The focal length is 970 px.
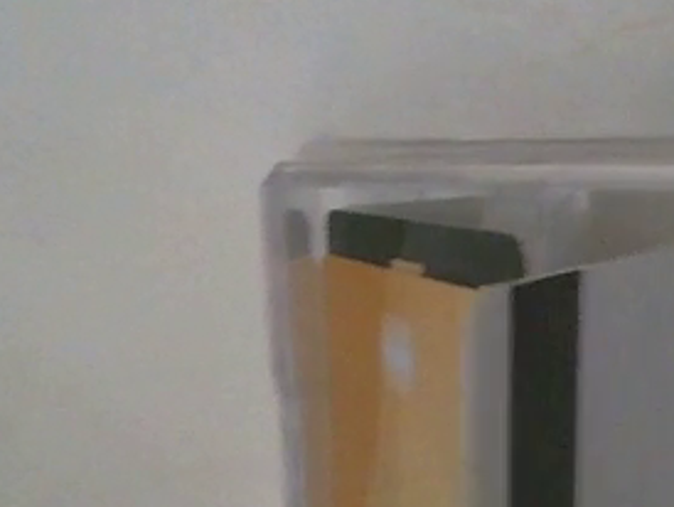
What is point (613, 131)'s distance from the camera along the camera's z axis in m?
0.14

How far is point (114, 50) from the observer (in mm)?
164

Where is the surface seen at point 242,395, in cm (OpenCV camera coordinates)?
(-1.6, 2.4, 16.3)

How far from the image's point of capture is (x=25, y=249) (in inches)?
6.92

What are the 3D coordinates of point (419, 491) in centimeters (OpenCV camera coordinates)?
(0.8, 2.3, 9.2)

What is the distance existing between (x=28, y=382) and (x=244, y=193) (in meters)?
0.06

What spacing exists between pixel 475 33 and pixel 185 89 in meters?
0.05

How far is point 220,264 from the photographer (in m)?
0.16

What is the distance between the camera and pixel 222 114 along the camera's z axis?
15.8 centimetres

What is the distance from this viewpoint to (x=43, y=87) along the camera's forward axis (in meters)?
0.17

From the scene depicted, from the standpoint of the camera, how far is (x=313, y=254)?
155 mm

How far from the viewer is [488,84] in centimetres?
14.1

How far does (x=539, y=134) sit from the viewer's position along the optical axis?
13.9 centimetres

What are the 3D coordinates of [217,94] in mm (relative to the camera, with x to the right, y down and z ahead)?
(-18, -24, 158)
